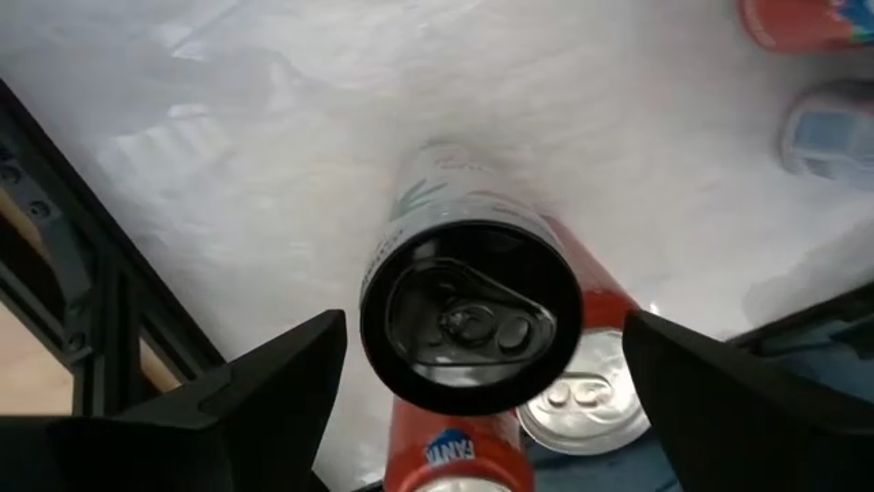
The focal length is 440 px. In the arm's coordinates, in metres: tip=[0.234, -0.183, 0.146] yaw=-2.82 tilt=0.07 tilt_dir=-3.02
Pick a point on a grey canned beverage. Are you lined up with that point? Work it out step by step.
Grey canned beverage: at (471, 301)
Going straight down, the gripper lands at: (481, 327)
Offset right in the image: about -0.003 m
Offset up in the image: about 0.007 m
Image right, in the arm's axes = (cos(yaw), sin(yaw)) = (cos(-2.82), sin(-2.82)) = (-0.949, -0.316)
Image up, in the arm's axes = (-sin(yaw), cos(yaw)) = (0.316, -0.949)
Move = offset right * image right + offset up * image up = -0.003 * (-0.949, -0.316) + 0.007 * (0.316, -0.949) = (0.005, -0.006) m
Target = tip + move = (0.234, -0.183) + (0.005, -0.006) = (0.239, -0.189) m
Length of the move = sqrt(0.005^2 + (-0.006)^2) = 0.008 m
Lined up (within 0.02 m)? 0.008 < 0.02, so yes
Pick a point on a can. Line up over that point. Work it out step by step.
Can: at (454, 453)
Going straight down, the gripper lands at: (481, 327)
Offset right in the image: about -0.003 m
Offset up in the image: about -0.083 m
Image right, in the arm's axes = (cos(yaw), sin(yaw)) = (cos(-2.82), sin(-2.82)) = (-0.949, -0.316)
Image up, in the arm's axes = (-sin(yaw), cos(yaw)) = (0.316, -0.949)
Move = offset right * image right + offset up * image up = -0.003 * (-0.949, -0.316) + (-0.083) * (0.316, -0.949) = (-0.023, 0.080) m
Target = tip + move = (0.234, -0.183) + (-0.023, 0.080) = (0.211, -0.103) m
Length of the move = sqrt((-0.023)^2 + 0.080^2) = 0.083 m
Lined up already (within 0.02 m)? 0.083 >= 0.02, so no
